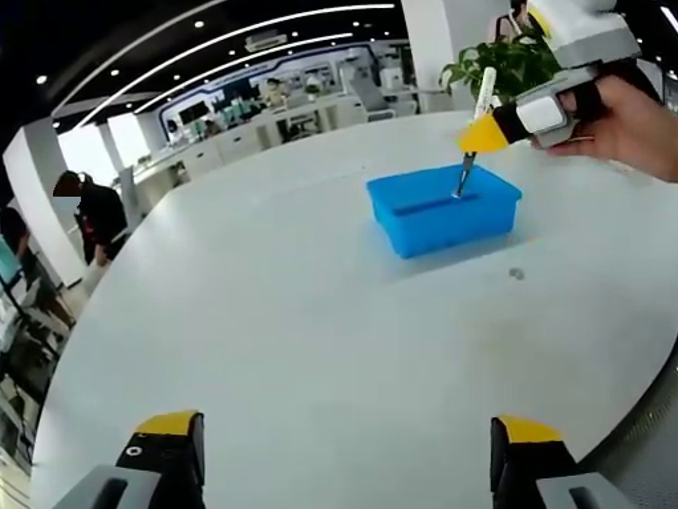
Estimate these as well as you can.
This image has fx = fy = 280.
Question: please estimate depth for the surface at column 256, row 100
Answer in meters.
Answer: 4.56

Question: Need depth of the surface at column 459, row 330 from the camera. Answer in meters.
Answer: 0.22

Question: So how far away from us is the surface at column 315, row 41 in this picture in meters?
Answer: 4.33

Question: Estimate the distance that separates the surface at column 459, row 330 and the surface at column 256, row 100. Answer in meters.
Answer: 5.53

